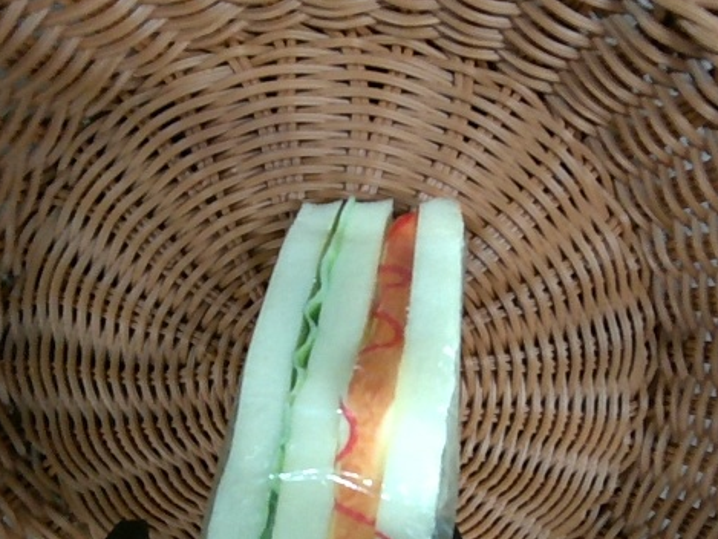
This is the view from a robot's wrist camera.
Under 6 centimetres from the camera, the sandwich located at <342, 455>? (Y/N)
N.

